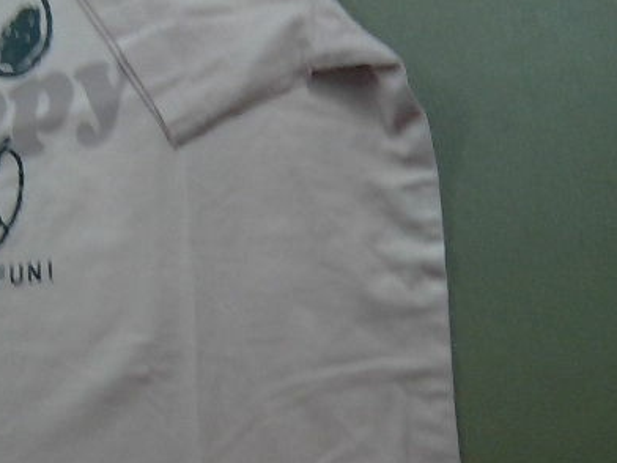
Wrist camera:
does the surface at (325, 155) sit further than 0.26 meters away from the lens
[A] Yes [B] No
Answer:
[A]
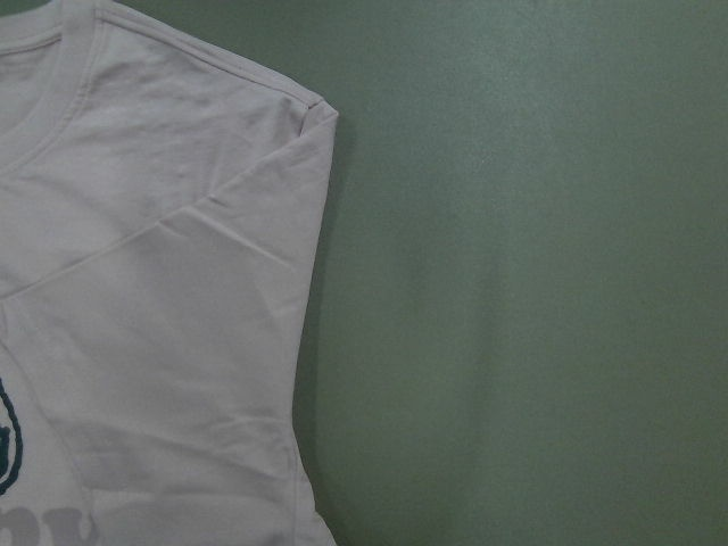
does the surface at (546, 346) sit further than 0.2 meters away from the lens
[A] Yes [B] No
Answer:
[A]
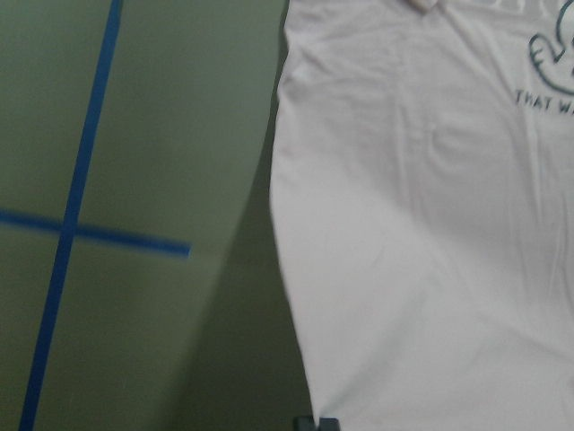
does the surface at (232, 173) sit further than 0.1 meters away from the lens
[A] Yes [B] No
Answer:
[A]
